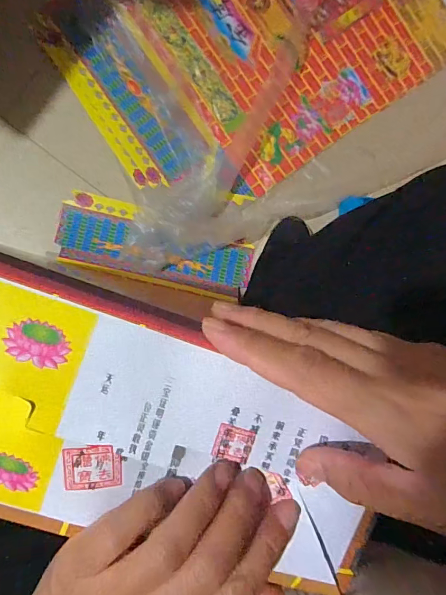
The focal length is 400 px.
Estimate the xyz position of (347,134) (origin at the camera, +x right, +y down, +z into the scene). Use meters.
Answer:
(0.222, -0.297, 0.792)

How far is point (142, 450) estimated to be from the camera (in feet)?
0.611

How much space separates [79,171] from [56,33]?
0.225 meters

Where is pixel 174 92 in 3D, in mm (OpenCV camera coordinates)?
(-91, -355, 722)

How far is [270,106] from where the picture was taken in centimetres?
75.2

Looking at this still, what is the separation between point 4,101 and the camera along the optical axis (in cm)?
66.3

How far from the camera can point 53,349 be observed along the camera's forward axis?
0.177 meters

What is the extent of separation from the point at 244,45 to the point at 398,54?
28.7 centimetres

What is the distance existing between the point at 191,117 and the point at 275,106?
0.500 feet

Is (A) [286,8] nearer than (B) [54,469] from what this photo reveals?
No

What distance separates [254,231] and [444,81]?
44.2 centimetres

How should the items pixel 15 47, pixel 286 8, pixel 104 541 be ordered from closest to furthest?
1. pixel 104 541
2. pixel 15 47
3. pixel 286 8

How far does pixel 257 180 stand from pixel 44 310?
0.620 meters

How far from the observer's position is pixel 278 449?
209mm

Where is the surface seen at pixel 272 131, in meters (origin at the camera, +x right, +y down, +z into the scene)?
(0.082, -0.294, 0.756)

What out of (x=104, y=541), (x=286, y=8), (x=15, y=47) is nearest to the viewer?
(x=104, y=541)

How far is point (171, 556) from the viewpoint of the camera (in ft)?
0.529

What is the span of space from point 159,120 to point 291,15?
30.6 cm

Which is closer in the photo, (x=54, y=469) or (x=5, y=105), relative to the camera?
(x=54, y=469)

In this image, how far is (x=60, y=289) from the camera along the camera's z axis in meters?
0.185

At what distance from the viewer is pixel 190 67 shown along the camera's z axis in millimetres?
733

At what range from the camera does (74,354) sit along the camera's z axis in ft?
0.590

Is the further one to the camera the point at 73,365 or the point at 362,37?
the point at 362,37
